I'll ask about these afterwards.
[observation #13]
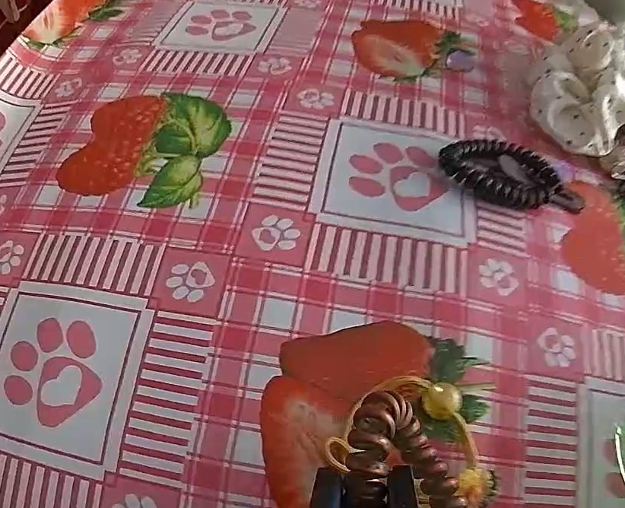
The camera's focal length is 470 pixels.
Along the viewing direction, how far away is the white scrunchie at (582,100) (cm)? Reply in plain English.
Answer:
In this image, the depth of the white scrunchie at (582,100) is roughly 24.0 centimetres.
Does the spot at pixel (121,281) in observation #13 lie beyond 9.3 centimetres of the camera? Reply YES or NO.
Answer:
YES
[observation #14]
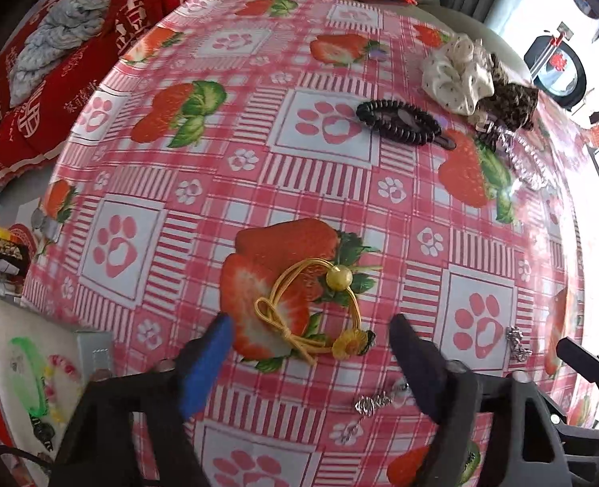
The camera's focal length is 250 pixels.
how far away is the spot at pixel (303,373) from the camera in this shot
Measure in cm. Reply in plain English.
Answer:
The spot at pixel (303,373) lies at roughly 11.9 centimetres from the camera.
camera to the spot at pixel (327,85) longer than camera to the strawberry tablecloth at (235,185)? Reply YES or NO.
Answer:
YES
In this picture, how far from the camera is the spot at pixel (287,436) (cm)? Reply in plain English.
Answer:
From the lens, the spot at pixel (287,436) is about 10.8 centimetres away.
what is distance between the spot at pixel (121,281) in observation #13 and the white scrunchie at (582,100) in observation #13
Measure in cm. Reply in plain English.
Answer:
The 3D distance between the spot at pixel (121,281) in observation #13 and the white scrunchie at (582,100) in observation #13 comes to 26.6 centimetres.
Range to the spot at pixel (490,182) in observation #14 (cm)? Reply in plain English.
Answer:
The image puts the spot at pixel (490,182) in observation #14 at a depth of 15.2 centimetres.
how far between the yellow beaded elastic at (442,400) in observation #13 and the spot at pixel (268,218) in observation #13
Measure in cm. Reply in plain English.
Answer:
Taking depth into account, the yellow beaded elastic at (442,400) in observation #13 and the spot at pixel (268,218) in observation #13 are 10.5 centimetres apart.
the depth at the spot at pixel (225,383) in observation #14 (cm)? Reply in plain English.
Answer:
The estimated depth of the spot at pixel (225,383) in observation #14 from the camera is 11.7 centimetres.
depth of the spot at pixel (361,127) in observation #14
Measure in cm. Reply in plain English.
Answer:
Along the camera's viewing axis, the spot at pixel (361,127) in observation #14 is 16.1 centimetres out.
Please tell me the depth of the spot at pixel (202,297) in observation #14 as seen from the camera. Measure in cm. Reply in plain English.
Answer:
The distance from the camera to the spot at pixel (202,297) in observation #14 is 13.0 centimetres.
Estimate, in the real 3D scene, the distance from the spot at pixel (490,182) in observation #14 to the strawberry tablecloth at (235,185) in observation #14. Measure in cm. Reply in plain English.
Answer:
The direct distance between the spot at pixel (490,182) in observation #14 and the strawberry tablecloth at (235,185) in observation #14 works out to 19.5 centimetres.
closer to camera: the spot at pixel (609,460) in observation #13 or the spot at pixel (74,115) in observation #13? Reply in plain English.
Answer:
In the depth comparison of the spot at pixel (609,460) in observation #13 and the spot at pixel (74,115) in observation #13, the closer one is the spot at pixel (609,460) in observation #13.
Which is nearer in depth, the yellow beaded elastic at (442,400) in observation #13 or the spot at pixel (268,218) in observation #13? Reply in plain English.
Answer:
Comparing how far the yellow beaded elastic at (442,400) in observation #13 and the spot at pixel (268,218) in observation #13 are from the camera, the nearer is the yellow beaded elastic at (442,400) in observation #13.
